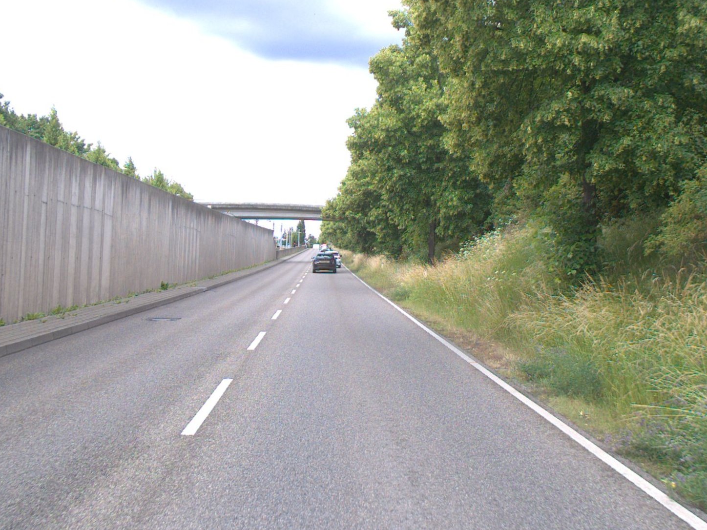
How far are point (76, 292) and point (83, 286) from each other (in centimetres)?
46

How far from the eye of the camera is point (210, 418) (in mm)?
7405

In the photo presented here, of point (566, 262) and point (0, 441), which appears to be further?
point (566, 262)

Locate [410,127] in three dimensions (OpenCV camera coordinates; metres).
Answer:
(2.36, -5.43, 32.59)

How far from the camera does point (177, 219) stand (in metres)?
30.0

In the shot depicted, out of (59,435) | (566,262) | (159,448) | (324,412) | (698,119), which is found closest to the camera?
(159,448)

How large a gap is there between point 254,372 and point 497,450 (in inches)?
184

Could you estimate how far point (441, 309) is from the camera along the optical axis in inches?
821

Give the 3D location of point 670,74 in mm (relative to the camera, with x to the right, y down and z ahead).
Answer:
(5089, -2922, 12697)

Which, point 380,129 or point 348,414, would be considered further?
point 380,129

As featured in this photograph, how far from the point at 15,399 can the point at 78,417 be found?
4.18 ft

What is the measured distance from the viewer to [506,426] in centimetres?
730

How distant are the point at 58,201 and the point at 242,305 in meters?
7.97

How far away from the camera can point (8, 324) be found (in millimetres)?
13917

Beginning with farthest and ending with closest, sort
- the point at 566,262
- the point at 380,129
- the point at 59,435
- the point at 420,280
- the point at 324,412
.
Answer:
the point at 380,129
the point at 420,280
the point at 566,262
the point at 324,412
the point at 59,435

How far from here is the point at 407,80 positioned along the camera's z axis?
1312 inches

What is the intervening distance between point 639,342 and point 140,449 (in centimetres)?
463

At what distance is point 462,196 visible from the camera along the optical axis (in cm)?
3165

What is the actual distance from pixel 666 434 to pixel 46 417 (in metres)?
5.41

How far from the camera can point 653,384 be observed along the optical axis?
740 cm

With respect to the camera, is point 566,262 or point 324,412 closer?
point 324,412

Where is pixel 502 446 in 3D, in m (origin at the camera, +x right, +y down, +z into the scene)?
(1.24, 1.44, 6.58)

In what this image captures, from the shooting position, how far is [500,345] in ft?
44.4
